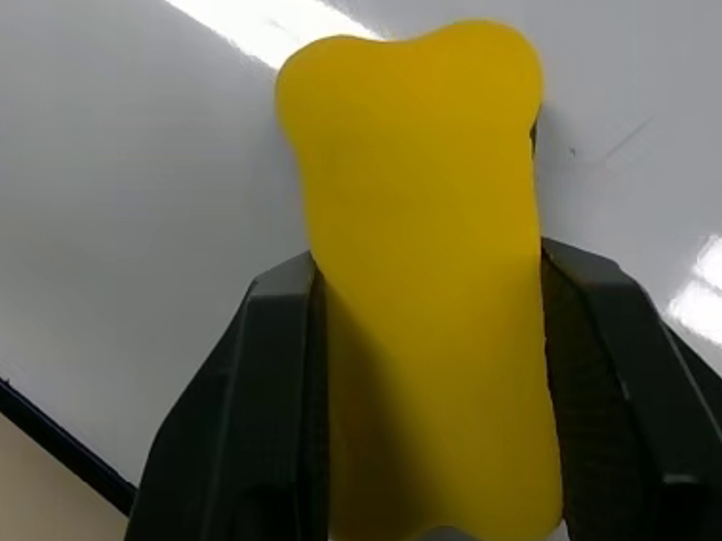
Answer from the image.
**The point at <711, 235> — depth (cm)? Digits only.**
11.4

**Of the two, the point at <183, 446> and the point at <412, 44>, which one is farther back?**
point at <412, 44>

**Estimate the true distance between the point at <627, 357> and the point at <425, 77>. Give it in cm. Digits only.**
4.3

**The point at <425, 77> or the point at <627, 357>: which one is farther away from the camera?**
point at <425, 77>

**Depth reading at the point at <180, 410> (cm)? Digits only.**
7.0

